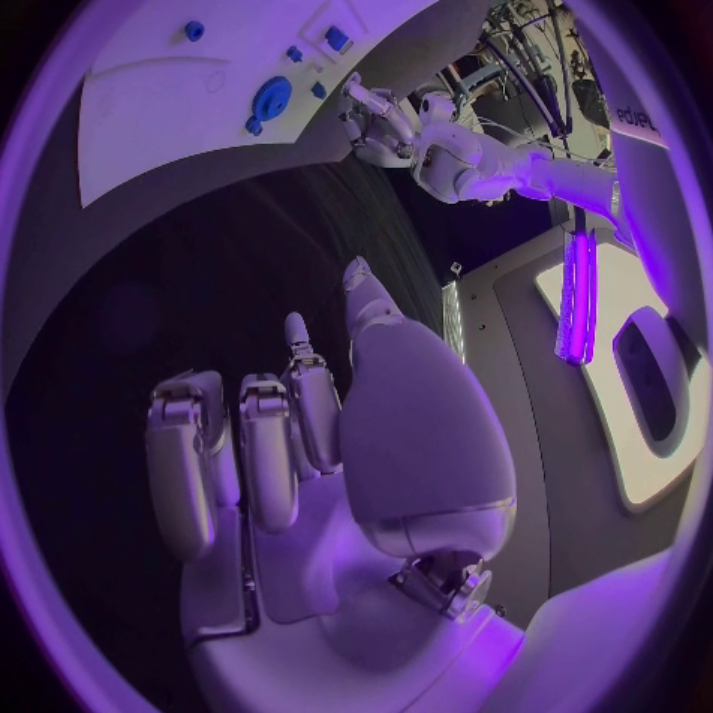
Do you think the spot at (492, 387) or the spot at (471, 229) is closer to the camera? The spot at (492, 387).
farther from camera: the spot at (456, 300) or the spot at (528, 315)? The spot at (456, 300).
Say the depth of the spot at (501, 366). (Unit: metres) 1.58 m.
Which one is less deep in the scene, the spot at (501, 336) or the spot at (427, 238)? The spot at (501, 336).
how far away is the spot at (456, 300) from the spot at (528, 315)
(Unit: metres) 1.04 m.
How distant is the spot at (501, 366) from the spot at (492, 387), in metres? 0.20 m.
